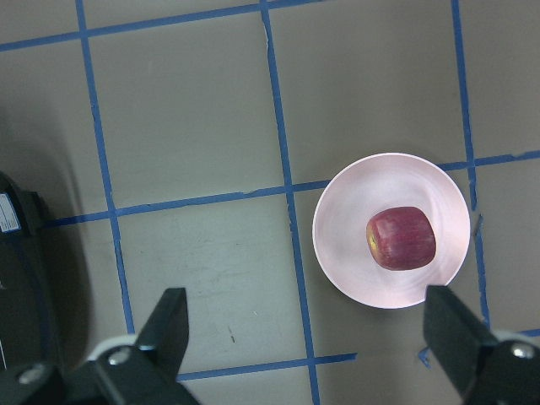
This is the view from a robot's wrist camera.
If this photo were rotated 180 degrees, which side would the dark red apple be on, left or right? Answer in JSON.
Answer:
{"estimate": "left"}
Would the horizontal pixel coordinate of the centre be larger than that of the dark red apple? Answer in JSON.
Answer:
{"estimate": "no"}
